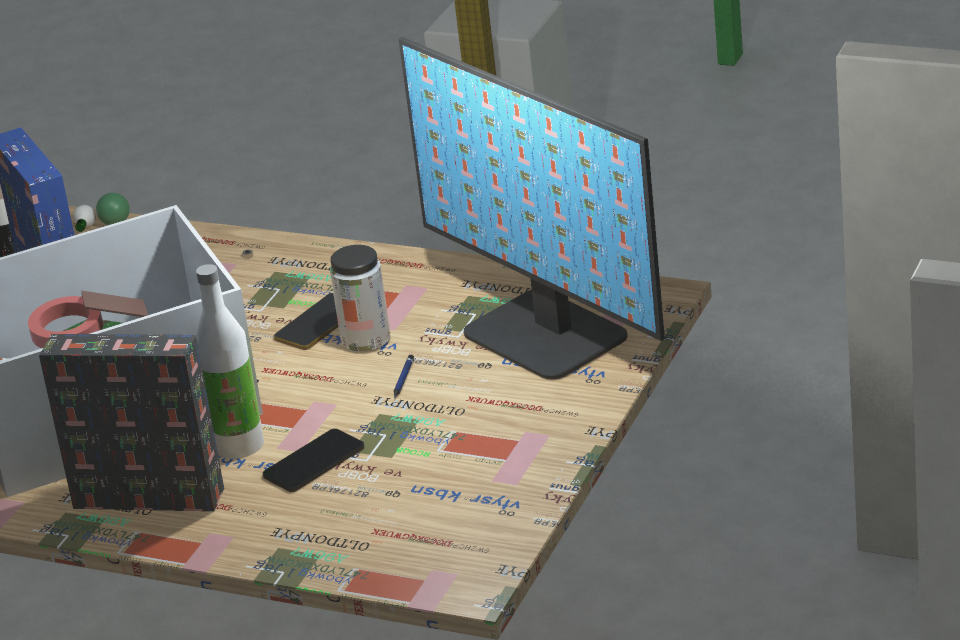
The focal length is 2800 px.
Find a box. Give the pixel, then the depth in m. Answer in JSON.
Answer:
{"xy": [132, 421], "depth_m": 3.931}

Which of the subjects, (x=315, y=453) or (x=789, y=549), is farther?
(x=789, y=549)

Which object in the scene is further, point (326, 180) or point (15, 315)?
point (326, 180)

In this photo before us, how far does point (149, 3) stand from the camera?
7.293m

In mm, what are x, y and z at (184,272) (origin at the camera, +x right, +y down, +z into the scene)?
(-462, -74, 4375)

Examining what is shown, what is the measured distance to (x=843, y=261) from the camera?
5817 millimetres

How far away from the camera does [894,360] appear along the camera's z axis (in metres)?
4.718

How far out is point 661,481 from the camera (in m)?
5.213

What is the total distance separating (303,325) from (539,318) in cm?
37.8

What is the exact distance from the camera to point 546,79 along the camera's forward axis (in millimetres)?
5703

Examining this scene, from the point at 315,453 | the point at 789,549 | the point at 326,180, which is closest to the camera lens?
the point at 315,453

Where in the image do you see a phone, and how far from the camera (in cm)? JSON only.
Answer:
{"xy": [310, 325], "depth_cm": 438.5}

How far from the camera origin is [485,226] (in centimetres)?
429.0

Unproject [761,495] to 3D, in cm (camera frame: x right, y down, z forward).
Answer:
(51.8, 32.3, 514.1)

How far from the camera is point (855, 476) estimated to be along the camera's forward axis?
4879mm

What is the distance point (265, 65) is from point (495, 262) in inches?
99.15

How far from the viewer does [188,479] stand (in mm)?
3968

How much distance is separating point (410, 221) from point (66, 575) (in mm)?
1357

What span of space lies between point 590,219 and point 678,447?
4.295 ft
